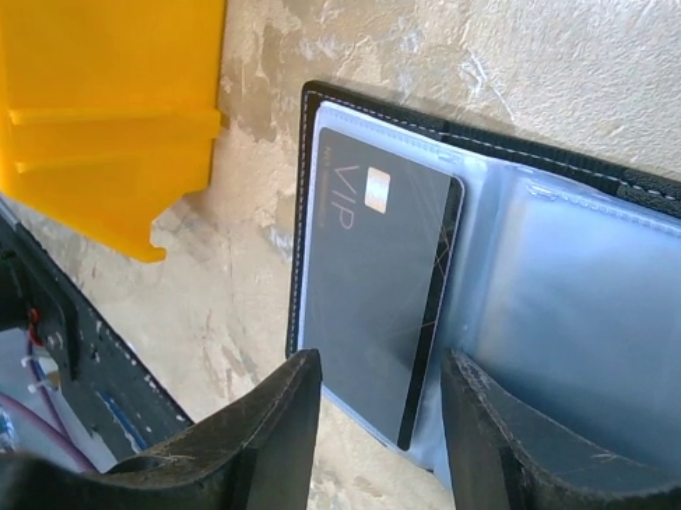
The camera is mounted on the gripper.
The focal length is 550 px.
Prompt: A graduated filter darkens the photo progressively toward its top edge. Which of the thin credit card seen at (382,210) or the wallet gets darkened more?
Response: the thin credit card

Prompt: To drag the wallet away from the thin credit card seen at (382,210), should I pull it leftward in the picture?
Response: no

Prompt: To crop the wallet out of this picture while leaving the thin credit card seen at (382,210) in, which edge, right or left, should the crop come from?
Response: right

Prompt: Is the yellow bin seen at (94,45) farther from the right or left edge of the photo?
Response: right

